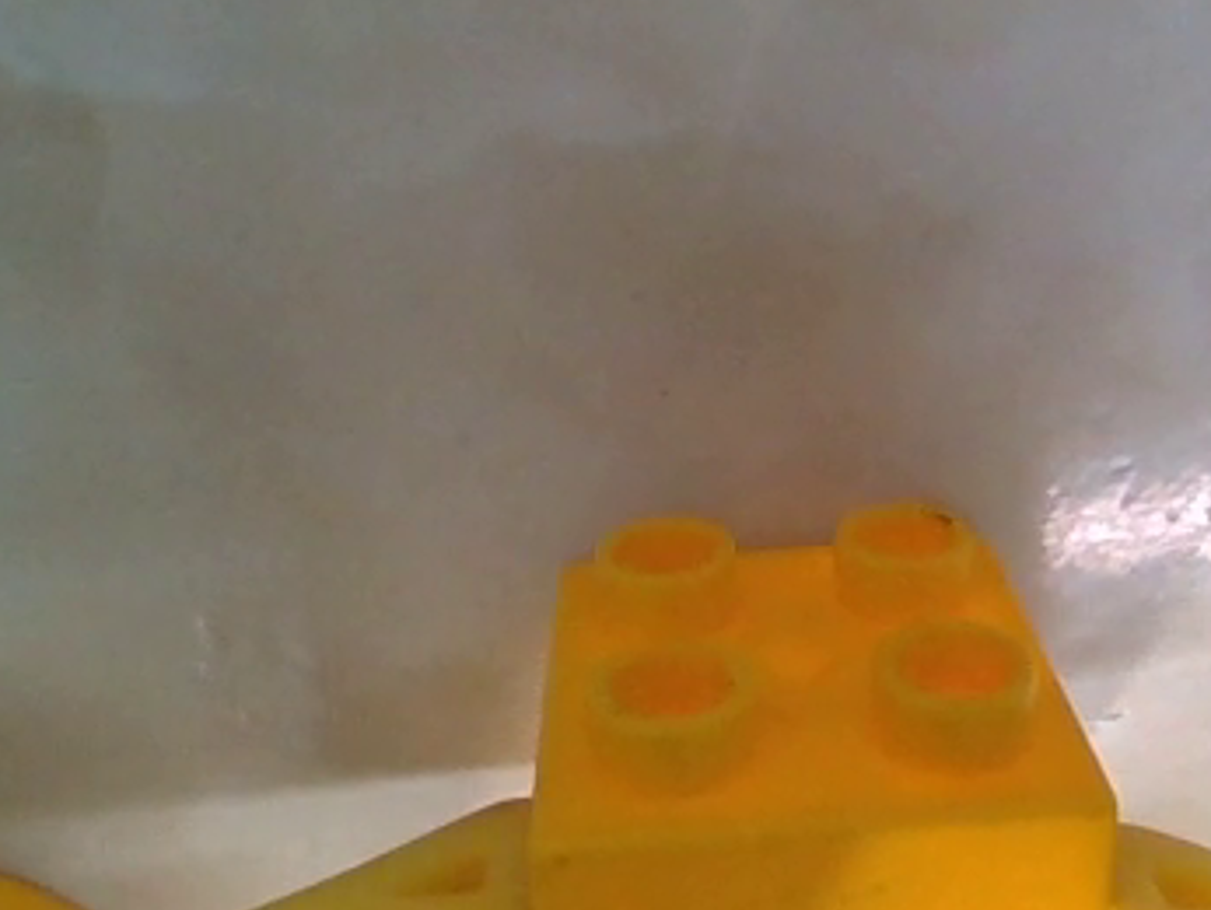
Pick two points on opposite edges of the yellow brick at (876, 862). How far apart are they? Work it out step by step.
Real size: about 3.0 cm
Opposite edges: (533, 862), (1107, 862)
Size in the image = 1107 - 533 = 574 px
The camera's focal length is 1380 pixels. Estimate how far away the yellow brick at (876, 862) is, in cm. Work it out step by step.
Depth = focal length * real size / size in the image = 1380 * 3.0 / 574 = 7.2 cm
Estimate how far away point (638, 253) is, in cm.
9.2
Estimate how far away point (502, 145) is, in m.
0.09
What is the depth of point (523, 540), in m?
0.10
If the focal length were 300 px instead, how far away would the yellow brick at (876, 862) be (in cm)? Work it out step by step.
Depth = focal length * real size / size in the image = 300 * 3.0 / 574 = 1.6 cm
